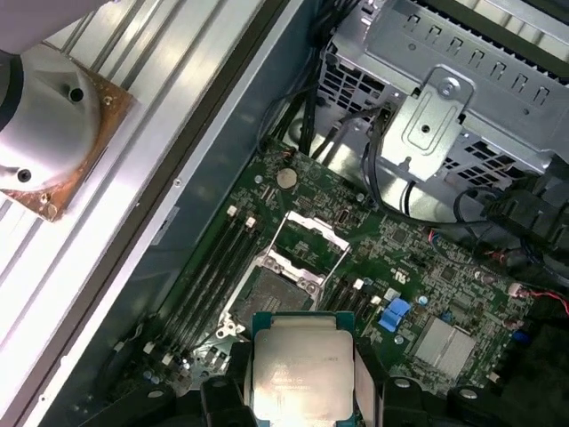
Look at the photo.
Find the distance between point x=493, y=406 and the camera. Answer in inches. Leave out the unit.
3.9
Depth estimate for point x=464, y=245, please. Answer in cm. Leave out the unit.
35.1
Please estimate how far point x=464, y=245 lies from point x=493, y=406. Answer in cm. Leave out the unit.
28.0
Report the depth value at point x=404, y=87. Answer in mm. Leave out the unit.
270
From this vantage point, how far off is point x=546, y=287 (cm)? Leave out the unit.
31.4
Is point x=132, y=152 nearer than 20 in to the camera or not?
yes
